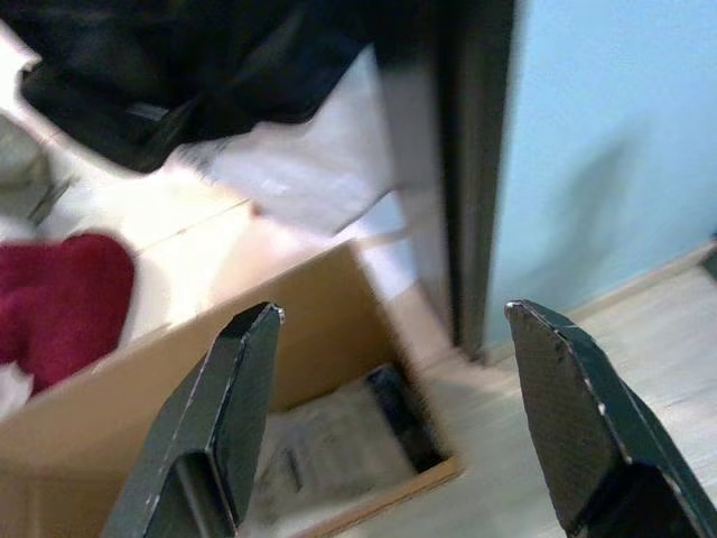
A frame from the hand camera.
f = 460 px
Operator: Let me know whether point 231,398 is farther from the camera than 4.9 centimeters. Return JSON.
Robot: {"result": true}
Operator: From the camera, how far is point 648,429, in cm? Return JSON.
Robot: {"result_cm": 6.8}
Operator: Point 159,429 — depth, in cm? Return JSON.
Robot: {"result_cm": 7.0}
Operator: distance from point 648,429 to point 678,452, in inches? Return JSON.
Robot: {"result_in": 0.2}
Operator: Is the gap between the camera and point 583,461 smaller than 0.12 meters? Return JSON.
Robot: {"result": true}
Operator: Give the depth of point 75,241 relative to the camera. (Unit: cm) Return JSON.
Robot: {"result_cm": 85.7}
